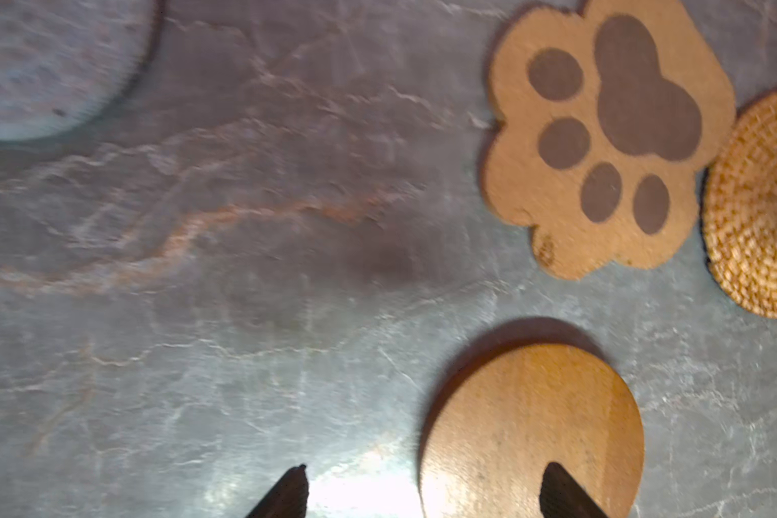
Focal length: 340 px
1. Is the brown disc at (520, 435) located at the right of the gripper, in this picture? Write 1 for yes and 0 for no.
1
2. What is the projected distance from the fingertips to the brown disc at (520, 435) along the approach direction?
roughly 4.8 cm
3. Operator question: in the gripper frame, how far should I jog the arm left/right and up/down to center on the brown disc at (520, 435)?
right by 4.4 cm and down by 3.6 cm
